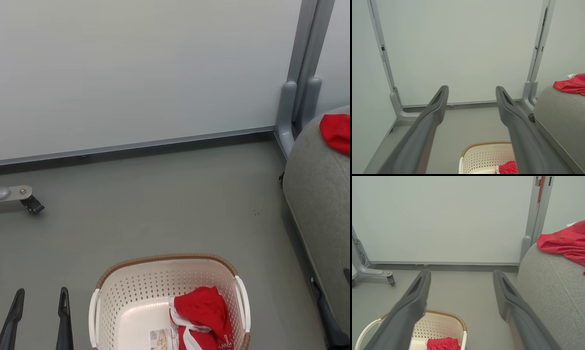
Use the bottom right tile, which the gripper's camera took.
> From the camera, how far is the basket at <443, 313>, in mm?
501
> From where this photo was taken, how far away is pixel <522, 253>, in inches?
33
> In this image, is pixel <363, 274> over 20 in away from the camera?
yes
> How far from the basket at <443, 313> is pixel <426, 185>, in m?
0.57
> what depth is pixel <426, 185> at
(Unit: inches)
28
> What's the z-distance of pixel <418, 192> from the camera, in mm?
720
